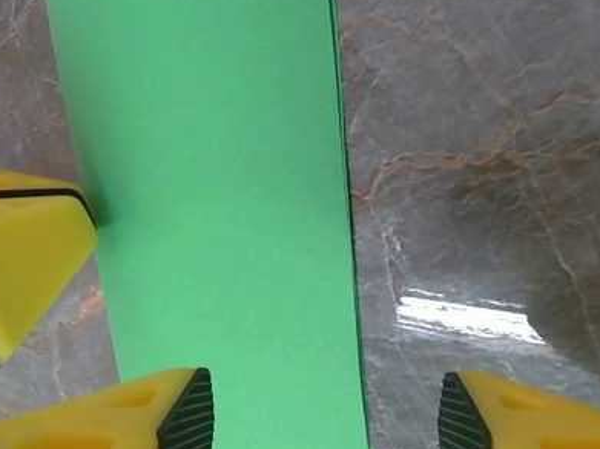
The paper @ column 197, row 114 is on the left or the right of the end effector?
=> Left.
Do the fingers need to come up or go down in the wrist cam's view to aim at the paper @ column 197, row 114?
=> Up.
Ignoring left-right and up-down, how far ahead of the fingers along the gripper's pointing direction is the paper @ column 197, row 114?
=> 6.3 cm.
